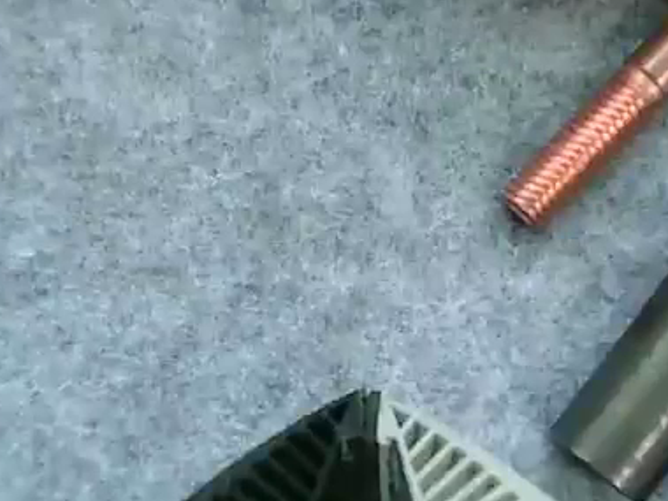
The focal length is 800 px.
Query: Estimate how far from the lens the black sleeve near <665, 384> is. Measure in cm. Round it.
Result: ~11 cm
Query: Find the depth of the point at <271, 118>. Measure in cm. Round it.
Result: ~13 cm
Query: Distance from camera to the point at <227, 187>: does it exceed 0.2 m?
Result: no
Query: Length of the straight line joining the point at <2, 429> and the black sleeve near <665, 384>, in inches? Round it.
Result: ~4 in
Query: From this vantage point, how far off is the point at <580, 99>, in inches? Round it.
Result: ~5 in
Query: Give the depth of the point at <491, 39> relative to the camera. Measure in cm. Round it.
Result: ~12 cm
